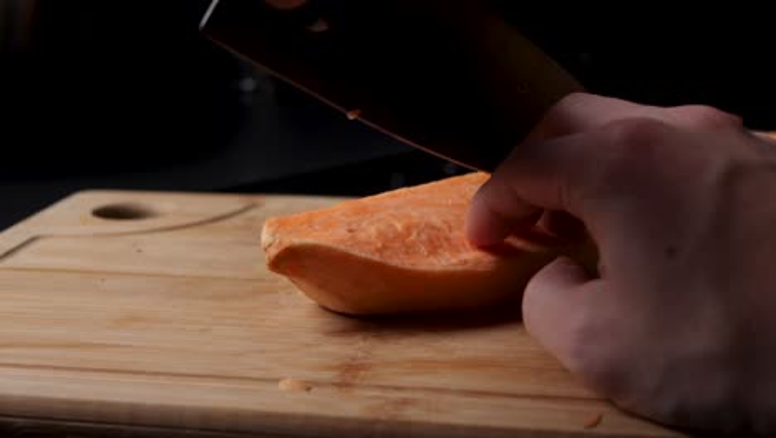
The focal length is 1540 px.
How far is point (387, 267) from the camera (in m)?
0.48
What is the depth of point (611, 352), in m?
0.43
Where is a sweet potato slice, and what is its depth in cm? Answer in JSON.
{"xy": [405, 253], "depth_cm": 49.3}
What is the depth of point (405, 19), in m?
0.47
